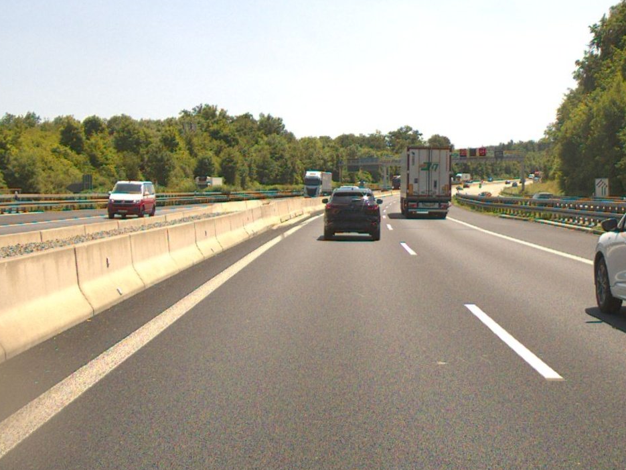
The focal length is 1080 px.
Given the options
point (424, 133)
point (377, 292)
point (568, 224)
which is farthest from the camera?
point (424, 133)

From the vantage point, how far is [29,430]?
7.05 m

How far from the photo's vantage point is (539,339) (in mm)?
11411

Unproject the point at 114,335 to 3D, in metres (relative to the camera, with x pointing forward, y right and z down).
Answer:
(11.43, -2.07, 1.00)

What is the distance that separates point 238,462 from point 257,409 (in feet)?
4.82

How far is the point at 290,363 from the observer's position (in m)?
9.68

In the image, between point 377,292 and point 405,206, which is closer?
point 377,292

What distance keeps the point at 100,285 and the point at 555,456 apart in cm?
896

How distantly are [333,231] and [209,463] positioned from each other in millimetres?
26783

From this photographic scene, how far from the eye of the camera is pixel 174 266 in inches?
779

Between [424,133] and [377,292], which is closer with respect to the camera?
[377,292]

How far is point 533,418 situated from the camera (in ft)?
24.4

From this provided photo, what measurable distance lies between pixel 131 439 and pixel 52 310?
5.30 m

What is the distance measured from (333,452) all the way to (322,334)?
511 cm

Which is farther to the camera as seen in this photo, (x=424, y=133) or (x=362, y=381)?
(x=424, y=133)

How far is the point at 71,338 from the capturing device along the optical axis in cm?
1134

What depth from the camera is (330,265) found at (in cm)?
2250

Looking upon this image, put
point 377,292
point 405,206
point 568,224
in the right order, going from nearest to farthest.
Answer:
1. point 377,292
2. point 568,224
3. point 405,206

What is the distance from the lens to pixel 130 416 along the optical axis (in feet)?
24.7

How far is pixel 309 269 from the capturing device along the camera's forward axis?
21361 millimetres

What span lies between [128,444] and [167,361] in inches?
131

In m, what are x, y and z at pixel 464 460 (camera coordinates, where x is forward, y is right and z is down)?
(6.23, 0.87, 1.23)

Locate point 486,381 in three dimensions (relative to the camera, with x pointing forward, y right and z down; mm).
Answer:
(8890, 1427, 1140)
